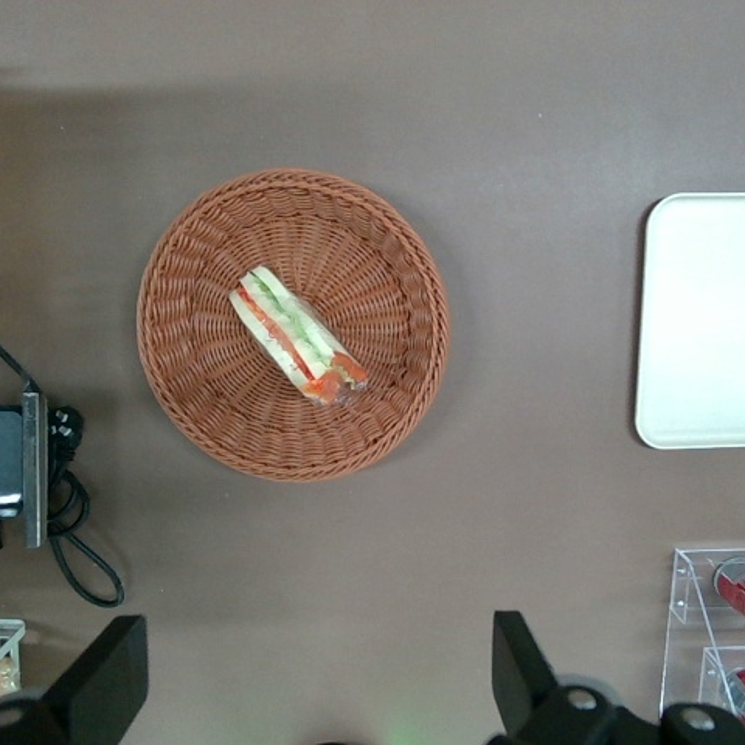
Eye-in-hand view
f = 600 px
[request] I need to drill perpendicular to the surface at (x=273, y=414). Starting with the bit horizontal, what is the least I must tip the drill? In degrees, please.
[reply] 81°
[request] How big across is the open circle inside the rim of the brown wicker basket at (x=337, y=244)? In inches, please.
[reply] 10.9 inches
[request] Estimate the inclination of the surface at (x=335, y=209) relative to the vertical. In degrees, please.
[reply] 30°
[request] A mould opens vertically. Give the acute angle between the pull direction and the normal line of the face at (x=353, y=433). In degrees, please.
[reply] 43°
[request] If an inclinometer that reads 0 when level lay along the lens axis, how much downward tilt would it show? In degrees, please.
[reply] 79°
